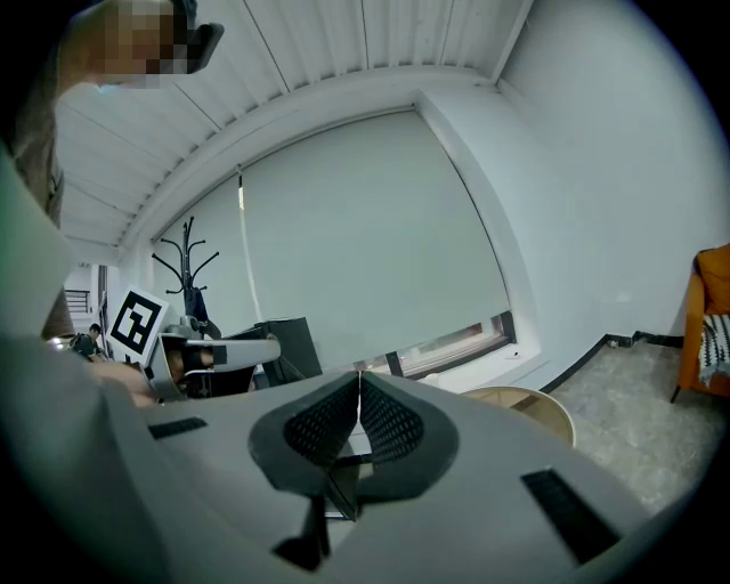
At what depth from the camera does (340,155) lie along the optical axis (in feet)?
3.740

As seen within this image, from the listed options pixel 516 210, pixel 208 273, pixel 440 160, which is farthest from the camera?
pixel 208 273

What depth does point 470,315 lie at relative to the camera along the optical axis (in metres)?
1.004

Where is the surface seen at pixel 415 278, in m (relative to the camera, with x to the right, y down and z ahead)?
(0.314, -0.066, 1.046)

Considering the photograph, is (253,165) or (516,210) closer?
(516,210)

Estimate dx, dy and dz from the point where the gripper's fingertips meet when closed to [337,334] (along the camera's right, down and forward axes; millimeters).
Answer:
(-172, 235, 960)

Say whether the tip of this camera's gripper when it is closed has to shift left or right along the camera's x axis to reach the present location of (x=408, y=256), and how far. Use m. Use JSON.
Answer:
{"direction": "right", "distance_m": 0.282}

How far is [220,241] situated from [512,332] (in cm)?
244.5

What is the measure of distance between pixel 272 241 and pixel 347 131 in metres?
1.114

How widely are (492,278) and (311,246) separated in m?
1.231

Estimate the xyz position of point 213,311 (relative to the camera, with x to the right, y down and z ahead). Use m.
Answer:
(-1.277, 0.190, 1.178)

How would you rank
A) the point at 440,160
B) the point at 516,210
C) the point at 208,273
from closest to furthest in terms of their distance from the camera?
the point at 516,210 < the point at 440,160 < the point at 208,273

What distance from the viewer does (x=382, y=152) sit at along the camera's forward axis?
3.655 feet

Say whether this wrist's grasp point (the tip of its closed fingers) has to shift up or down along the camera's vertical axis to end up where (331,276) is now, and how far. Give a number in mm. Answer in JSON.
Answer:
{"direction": "up", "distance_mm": 136}

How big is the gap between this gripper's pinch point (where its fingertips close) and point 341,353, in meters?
1.024

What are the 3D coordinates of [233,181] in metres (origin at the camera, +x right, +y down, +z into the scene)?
(-1.233, -1.007, 1.224)

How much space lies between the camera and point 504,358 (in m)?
0.914

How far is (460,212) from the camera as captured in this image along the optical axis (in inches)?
41.12

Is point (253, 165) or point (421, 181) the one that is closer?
point (421, 181)

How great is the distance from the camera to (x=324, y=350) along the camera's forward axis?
1068 mm

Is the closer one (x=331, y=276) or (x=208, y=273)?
(x=331, y=276)

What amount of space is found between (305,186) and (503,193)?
1.367m

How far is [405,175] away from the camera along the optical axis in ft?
3.573

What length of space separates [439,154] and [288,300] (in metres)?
1.574

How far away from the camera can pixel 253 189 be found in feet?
3.904

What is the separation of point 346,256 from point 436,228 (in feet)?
2.028

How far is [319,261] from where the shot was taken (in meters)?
1.102
